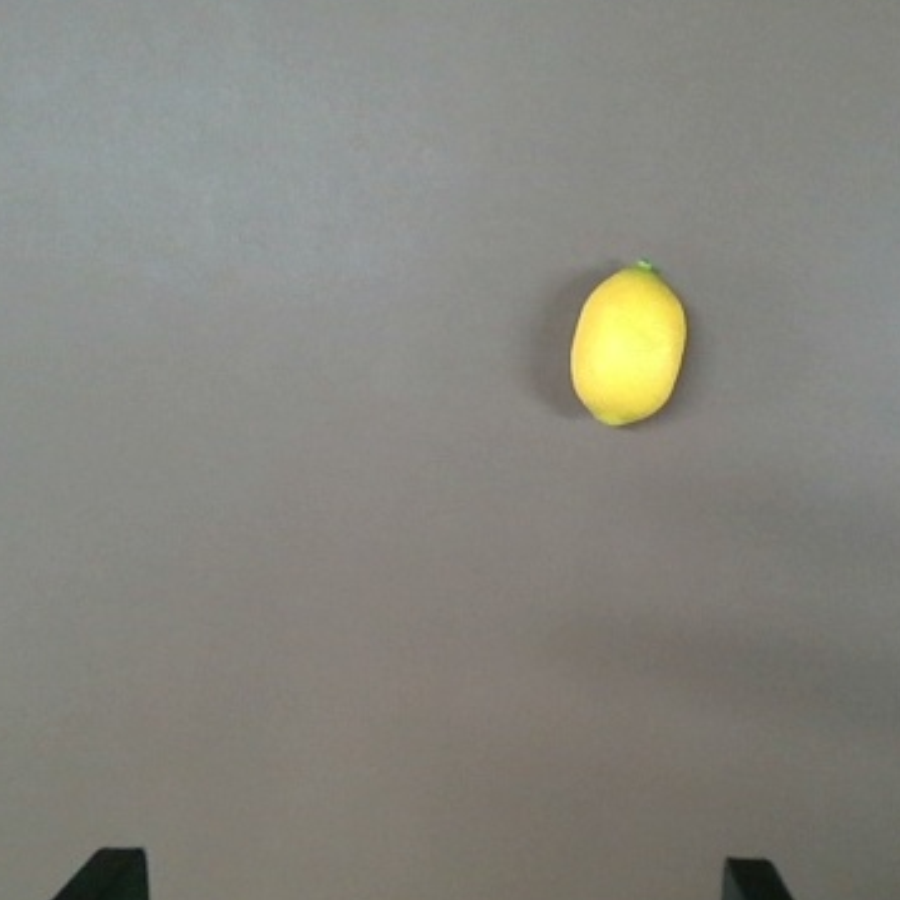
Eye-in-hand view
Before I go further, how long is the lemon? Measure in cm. Roughly 9.2 cm at its longest.
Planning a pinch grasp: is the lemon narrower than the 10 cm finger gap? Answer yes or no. Yes
